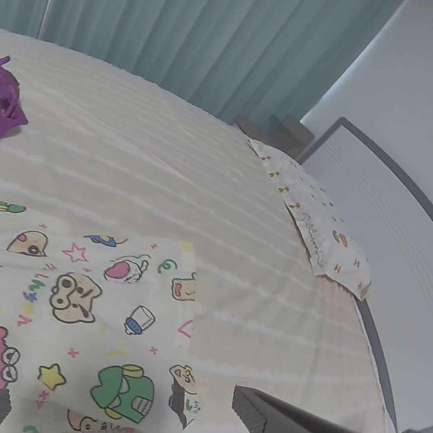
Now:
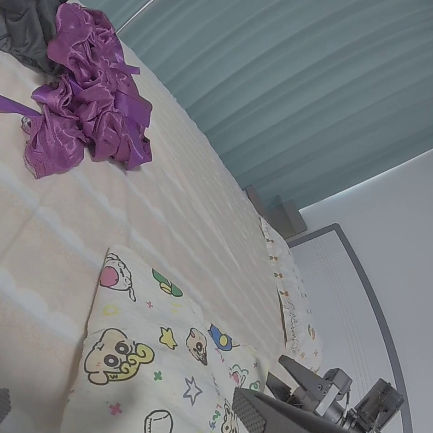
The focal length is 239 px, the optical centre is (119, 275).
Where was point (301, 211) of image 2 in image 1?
[302, 121]
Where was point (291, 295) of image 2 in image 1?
[303, 205]
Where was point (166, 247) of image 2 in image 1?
[40, 182]
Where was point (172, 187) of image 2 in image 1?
[69, 133]
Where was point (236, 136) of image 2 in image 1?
[198, 73]
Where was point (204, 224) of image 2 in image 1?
[124, 153]
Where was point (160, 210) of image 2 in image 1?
[41, 155]
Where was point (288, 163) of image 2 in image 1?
[264, 76]
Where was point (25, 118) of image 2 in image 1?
out of view
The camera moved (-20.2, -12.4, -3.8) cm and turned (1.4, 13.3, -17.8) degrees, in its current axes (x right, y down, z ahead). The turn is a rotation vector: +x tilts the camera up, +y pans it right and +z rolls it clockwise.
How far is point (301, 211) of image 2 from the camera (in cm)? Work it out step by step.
Match in image 1: (302, 121)
Lens distortion: too large to triangulate
Estimated depth ≈ 147.2 cm
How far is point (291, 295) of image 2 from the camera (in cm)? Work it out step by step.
Match in image 1: (303, 205)
Lens distortion: too large to triangulate
Estimated depth ≈ 83.9 cm
